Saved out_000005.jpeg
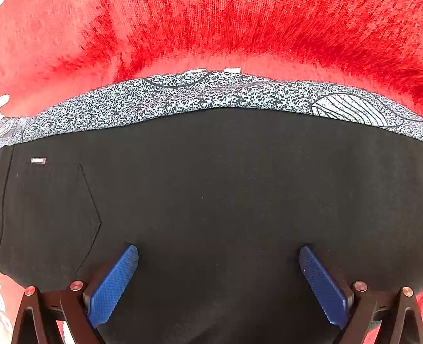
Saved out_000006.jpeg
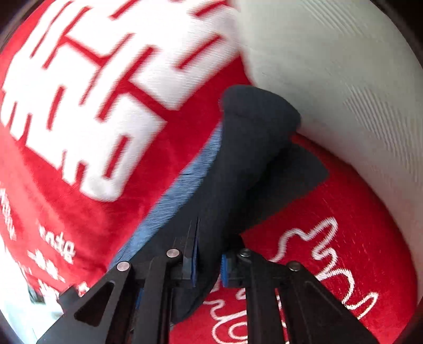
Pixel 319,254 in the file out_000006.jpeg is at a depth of 11cm.
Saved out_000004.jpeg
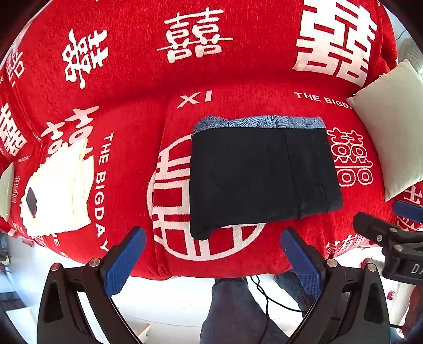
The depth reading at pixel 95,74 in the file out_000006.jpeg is 14cm.
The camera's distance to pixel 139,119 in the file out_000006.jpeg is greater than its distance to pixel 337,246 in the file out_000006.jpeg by 8cm.
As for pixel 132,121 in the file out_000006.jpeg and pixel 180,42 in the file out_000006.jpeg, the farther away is pixel 132,121 in the file out_000006.jpeg.
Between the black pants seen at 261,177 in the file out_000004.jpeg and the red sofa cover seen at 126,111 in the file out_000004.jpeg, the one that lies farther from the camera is the red sofa cover.
